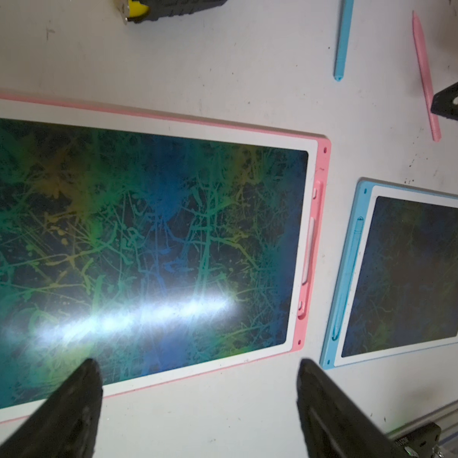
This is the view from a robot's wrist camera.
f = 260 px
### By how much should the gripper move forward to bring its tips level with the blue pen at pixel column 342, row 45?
18.8 cm

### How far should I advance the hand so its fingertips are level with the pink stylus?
22.8 cm

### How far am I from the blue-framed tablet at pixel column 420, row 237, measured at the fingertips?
32.5 cm

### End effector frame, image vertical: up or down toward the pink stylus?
up

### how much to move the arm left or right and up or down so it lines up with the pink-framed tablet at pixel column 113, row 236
left by 5.8 cm / up by 0.6 cm

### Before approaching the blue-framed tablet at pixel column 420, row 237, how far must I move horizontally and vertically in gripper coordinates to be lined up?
right by 25.5 cm / down by 5.4 cm

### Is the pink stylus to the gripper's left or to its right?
right

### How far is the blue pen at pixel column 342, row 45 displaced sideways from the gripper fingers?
right by 11.7 cm

